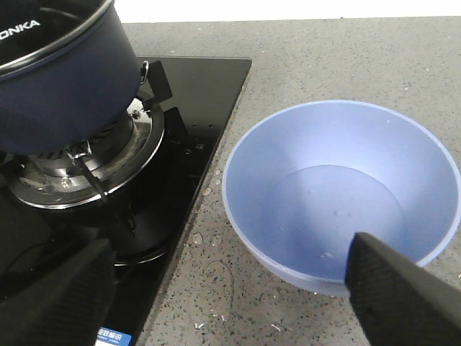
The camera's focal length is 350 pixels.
Input: Suppose a half-photo thumbnail must include the lid located at (36, 27). Which half, right or left, should it show?
Output: left
Input: Drag the light blue bowl located at (327, 171) horizontally toward the nearest side edge of the frame. Which of its sides is at the front, right or left?
Output: right
Input: If the camera pans right, will the lid located at (36, 27) drift toward the middle of the frame?
Output: no
Input: If you faced the camera, which of your ears, right or left, would be farther from the pot located at (69, 68)?
Output: left
